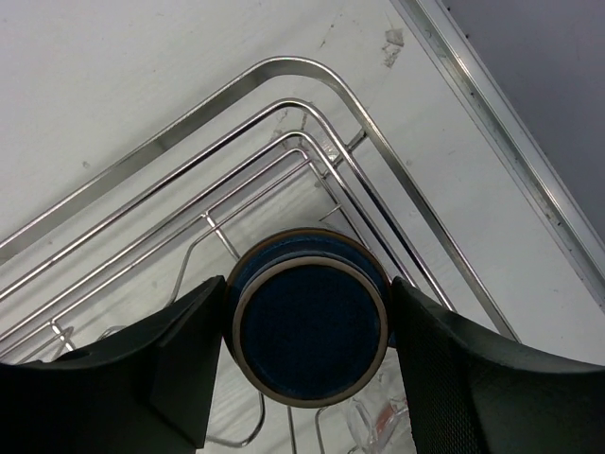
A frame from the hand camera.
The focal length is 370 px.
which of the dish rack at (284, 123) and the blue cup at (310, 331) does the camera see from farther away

The dish rack.

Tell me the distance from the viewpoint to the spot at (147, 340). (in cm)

8.2 cm.

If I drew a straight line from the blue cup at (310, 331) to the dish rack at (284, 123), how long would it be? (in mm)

143 mm.

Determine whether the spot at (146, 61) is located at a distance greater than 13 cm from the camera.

Yep.

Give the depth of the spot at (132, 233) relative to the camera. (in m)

0.230 m.

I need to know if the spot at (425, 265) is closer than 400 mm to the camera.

Yep.

